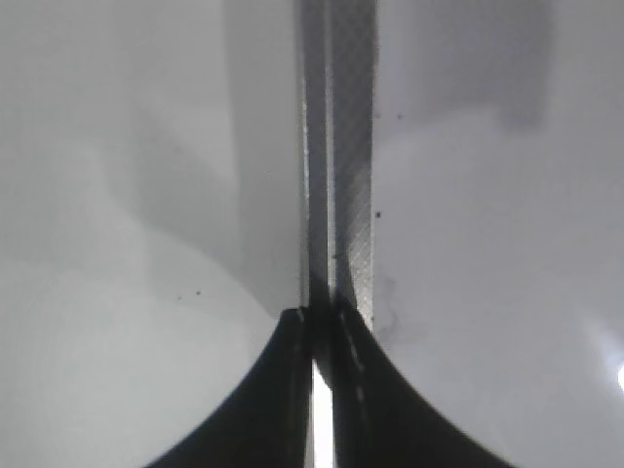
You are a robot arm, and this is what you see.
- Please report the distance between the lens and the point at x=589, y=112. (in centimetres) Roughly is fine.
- ~13 cm
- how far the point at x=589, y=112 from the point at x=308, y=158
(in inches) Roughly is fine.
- ~3 in
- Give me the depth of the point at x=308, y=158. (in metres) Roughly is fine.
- ~0.12 m
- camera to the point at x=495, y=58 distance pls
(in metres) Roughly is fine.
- ~0.12 m
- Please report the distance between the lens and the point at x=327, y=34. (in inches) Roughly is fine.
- ~4 in
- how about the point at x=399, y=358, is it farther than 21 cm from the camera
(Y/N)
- N
